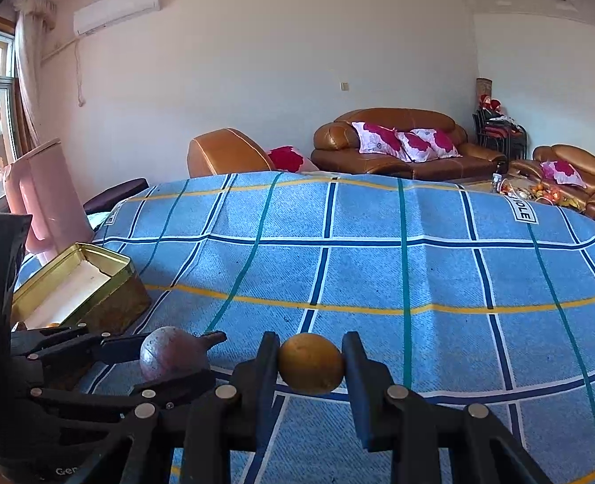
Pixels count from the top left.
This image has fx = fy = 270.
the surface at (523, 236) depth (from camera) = 218mm.
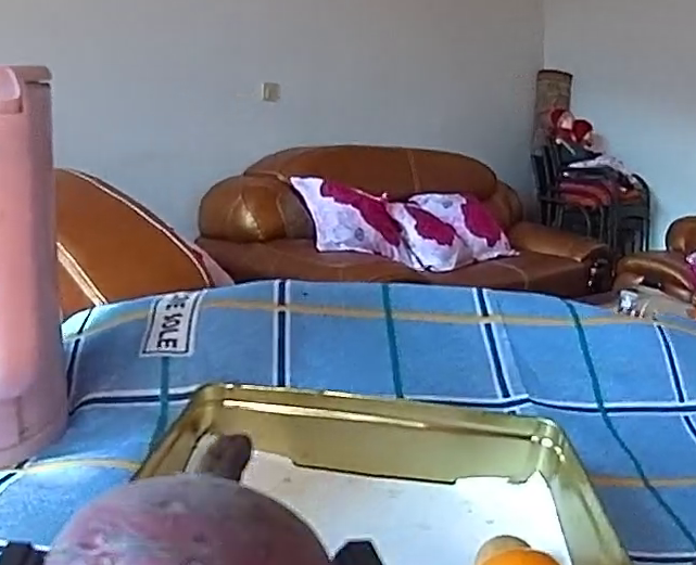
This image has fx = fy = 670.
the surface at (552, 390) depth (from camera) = 461mm.
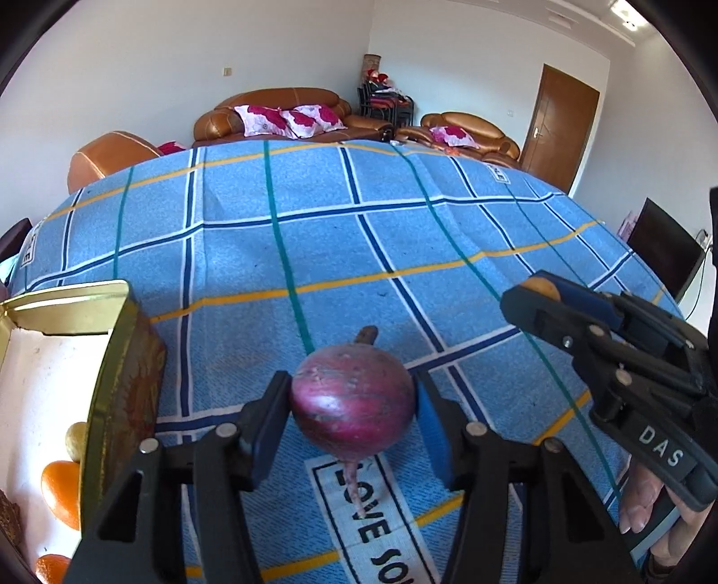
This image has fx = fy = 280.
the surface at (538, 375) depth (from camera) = 154mm.
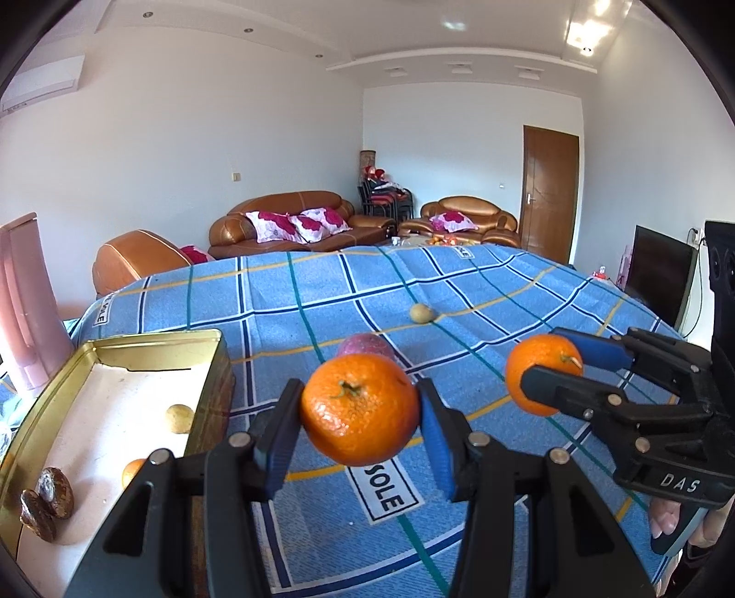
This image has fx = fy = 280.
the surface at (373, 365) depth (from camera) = 104mm.
